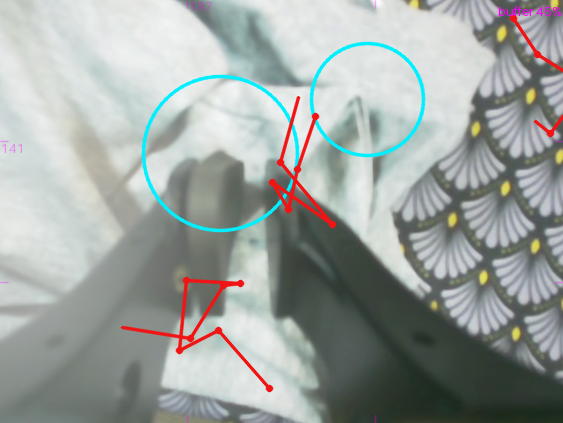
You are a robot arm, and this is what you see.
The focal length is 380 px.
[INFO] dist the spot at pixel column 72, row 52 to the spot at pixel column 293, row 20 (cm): 8
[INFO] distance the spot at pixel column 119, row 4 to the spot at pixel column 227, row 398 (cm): 16
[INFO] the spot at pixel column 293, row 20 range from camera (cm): 13
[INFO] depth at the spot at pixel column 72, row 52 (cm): 13
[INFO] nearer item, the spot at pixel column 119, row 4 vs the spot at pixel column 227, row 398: spot at pixel column 119, row 4
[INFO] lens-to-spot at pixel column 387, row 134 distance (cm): 12
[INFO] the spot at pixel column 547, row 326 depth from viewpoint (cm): 18
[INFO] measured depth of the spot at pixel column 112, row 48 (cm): 13
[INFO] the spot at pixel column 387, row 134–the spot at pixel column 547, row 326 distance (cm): 13
